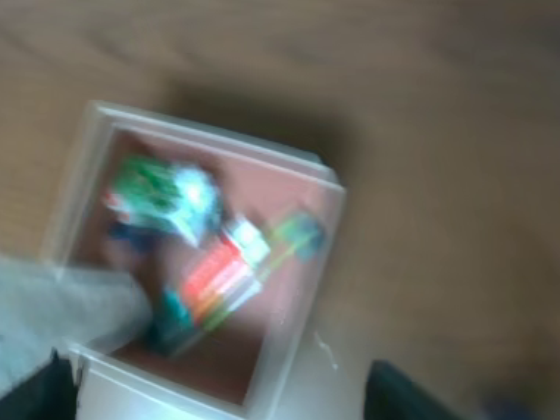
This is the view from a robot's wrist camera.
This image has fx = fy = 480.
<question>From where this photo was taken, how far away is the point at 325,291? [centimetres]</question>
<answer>42.9</answer>
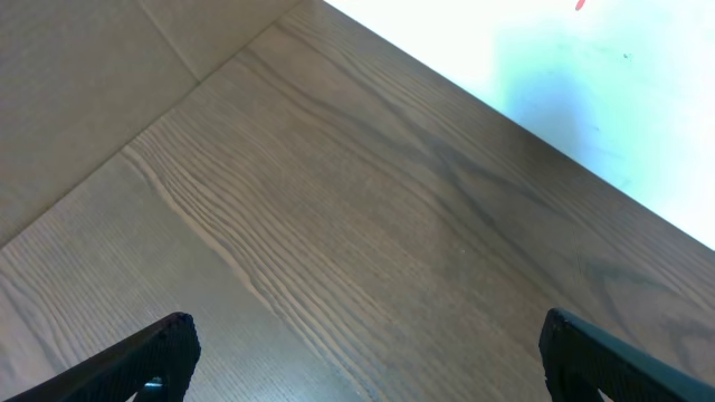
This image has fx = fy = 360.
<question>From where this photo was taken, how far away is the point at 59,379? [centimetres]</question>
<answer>6.1</answer>
